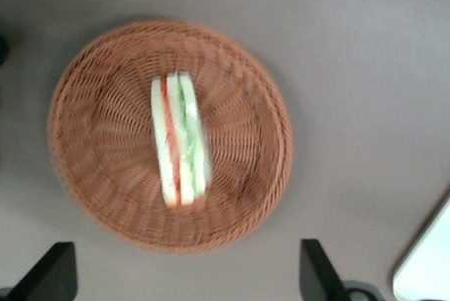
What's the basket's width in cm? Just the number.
29.0
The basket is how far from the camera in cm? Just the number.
50.2
